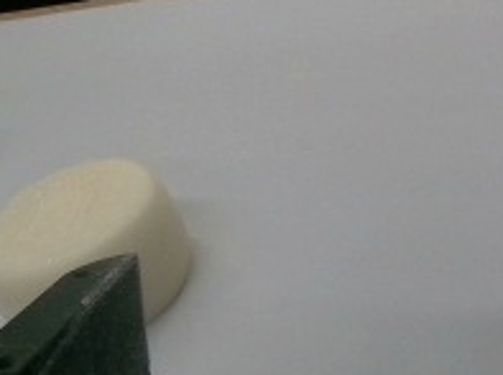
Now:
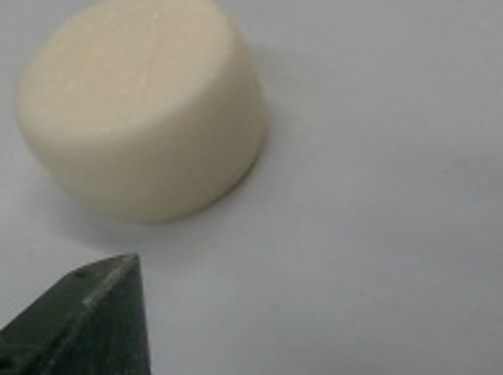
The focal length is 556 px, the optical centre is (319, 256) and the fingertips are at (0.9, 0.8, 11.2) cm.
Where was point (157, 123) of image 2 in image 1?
[90, 253]
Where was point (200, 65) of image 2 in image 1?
[127, 206]
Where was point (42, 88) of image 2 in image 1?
out of view
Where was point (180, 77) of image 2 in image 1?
[110, 217]
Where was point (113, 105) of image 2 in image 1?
[54, 245]
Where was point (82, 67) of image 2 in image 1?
[30, 221]
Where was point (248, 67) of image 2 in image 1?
[171, 209]
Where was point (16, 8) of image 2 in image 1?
out of view
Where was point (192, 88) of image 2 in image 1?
[120, 223]
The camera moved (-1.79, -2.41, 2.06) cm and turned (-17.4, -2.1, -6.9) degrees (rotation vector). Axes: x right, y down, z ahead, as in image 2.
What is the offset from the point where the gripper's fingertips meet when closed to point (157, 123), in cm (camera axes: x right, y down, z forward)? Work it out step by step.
Match in image 1: (90, 253)
Lens distortion: small
With the camera's turn undone = (90, 253) rotated by (17.4, 2.1, 6.9) degrees = (114, 52)
Disparity in y = 52 - 123 = -71 px
Pixels from centre = 52 - 256 = -204 px
Depth = (focal length · move down - pixels from centre · move ahead) / disparity = (556 · (-2.41) - (-204) · 2.06) / (-71) = (-1339.96 - (-420.24)) / (-71) = -919.72 / (-71) = 13.0 cm
Right of the camera = (x - centre x) · depth / focal length = (157 - 319) · 13.0 / 556 = -3.8 cm
Down from the camera = (y - centre y) · depth / focal length = (123 - 256) · 13.0 / 556 = -3.1 cm
From the fingertips = (right, down, depth) - fingertips = (-3.8, -3.1, 13.0) - (0.9, 0.8, 11.2) = (-4.7, -3.9, 1.8) cm
Is that point where the fingertips would close? no
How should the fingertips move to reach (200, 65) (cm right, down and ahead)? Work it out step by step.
Match in image 1: (127, 206)
Lens distortion: small
With the camera's turn undone = (127, 206) rotated by (17.4, 2.1, 6.9) degrees = (153, 3)
Disparity in y = 3 - 65 = -62 px
Pixels from centre = 3 - 256 = -253 px
Depth = (focal length · move down - pixels from centre · move ahead) / disparity = (556 · (-2.41) - (-253) · 2.06) / (-62) = (-1339.96 - (-521.18)) / (-62) = -818.78 / (-62) = 13.2 cm
Right of the camera = (x - centre x) · depth / focal length = (200 - 319) · 13.2 / 556 = -2.8 cm
Down from the camera = (y - centre y) · depth / focal length = (65 - 256) · 13.2 / 556 = -4.5 cm
From the fingertips = (right, down, depth) - fingertips = (-2.8, -4.5, 13.2) - (0.9, 0.8, 11.2) = (-3.7, -5.3, 2.0) cm
Is that point where the fingertips would close? no
